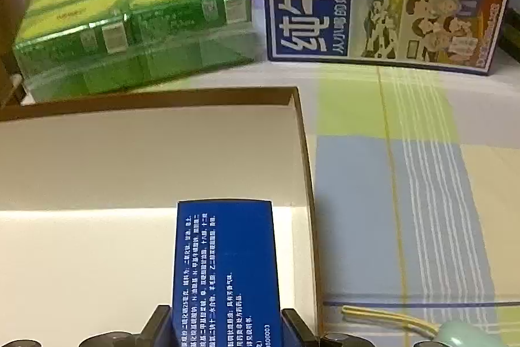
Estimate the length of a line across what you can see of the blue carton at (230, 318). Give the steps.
True size: about 3.3 cm
Opposite edges: (171, 318), (280, 318)
Size in pixels = 280 - 171 = 109 px
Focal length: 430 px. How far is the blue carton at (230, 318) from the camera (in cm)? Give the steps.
Distance from the camera = focal length * true size / size in pixels = 430 * 3.3 / 109 = 13.0 cm
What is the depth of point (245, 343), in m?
0.122
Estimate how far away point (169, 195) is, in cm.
34.3
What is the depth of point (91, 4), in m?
0.434
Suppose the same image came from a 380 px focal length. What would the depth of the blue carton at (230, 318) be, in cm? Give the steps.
Distance from the camera = focal length * true size / size in pixels = 380 * 3.3 / 109 = 11.5 cm
